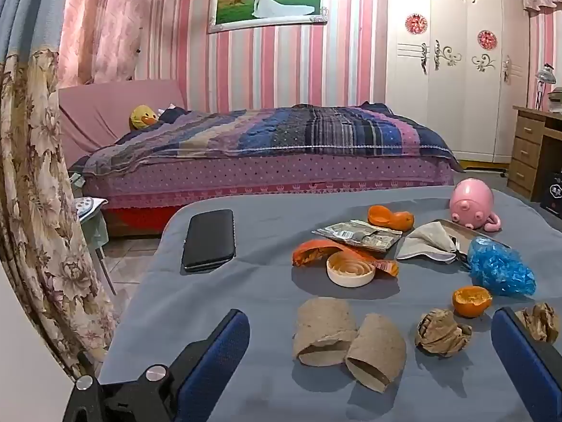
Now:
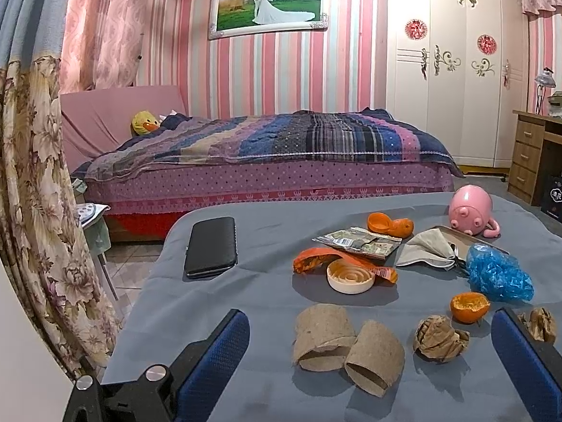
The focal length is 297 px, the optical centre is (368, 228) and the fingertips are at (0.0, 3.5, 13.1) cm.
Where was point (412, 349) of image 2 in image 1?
[414, 344]
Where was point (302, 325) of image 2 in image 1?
[302, 319]
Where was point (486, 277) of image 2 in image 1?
[488, 271]
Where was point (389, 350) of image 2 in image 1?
[391, 345]
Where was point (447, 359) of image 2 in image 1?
[450, 354]
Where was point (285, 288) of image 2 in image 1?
[284, 281]
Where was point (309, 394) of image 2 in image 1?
[309, 389]
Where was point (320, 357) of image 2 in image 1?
[321, 351]
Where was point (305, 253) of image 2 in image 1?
[304, 246]
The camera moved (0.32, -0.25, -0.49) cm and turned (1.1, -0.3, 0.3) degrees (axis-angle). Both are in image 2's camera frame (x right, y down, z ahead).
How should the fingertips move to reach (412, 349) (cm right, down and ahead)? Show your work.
In image 1: (414, 344)
Lens distortion: small
Without the rotation = (414, 344) rotated by (-1.1, 0.3, -0.3) degrees = (417, 350)
Parallax in x = 417 - 412 = 5 px, too small to triangulate
Estimated depth ~ 27.4 cm
Right of the camera ~ 4.4 cm
Down from the camera ~ 12.0 cm
Offset = (right, down, depth) - fingertips = (4.4, 12.0, 27.4) - (0.0, 3.5, 13.1) = (4.4, 8.5, 14.3) cm
Would closing now pinch that exact spot? no
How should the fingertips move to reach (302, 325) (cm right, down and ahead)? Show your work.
In image 1: (302, 319)
Lens distortion: small
Without the rotation = (302, 319) rotated by (-1.1, 0.3, -0.3) degrees = (304, 326)
Parallax in x = 304 - 302 = 2 px, too small to triangulate
Estimated depth ~ 26.3 cm
Right of the camera ~ -6.2 cm
Down from the camera ~ 9.1 cm
Offset = (right, down, depth) - fingertips = (-6.2, 9.1, 26.3) - (0.0, 3.5, 13.1) = (-6.2, 5.6, 13.2) cm
Would closing now pinch that exact spot? no
